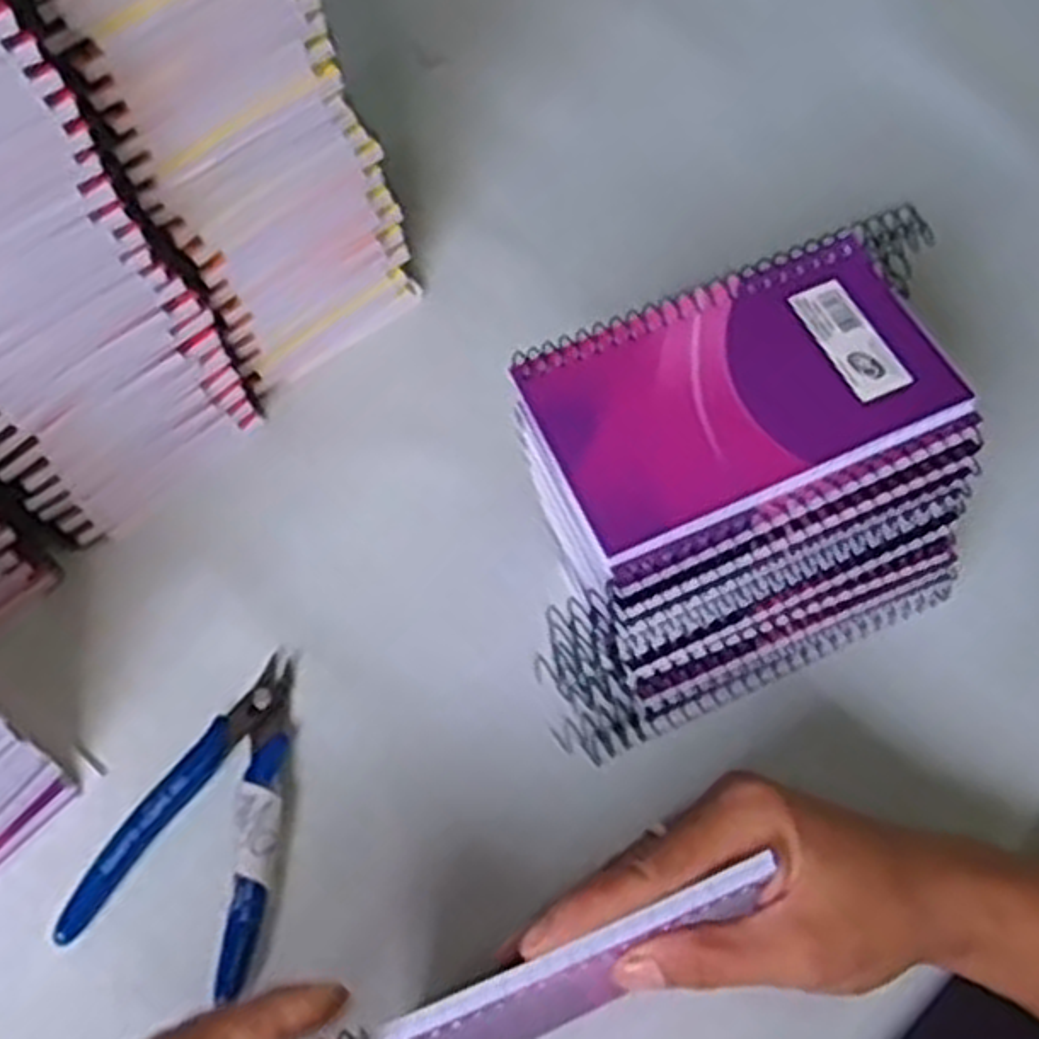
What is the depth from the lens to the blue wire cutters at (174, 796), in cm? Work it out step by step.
Edge pixels: (293, 657), (54, 943)
Physical size across the view ≈ 13.6 cm
Size in the image = √((293 - 54)² + (943 - 657)²) = 373 px
Focal length ≈ 1230 px
Depth = focal length · physical size / size in the image = 1230 · 13.6 / 373 = 44.8 cm
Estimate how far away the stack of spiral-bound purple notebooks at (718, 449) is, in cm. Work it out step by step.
Edge pixels: (548, 611), (983, 441)
Physical size across the view ≈ 16.9 cm
Size in the image = √((983 - 548)² + (611 - 441)²) = 467 px
Depth = focal length · physical size / size in the image = 1230 · 16.9 / 467 = 44.5 cm
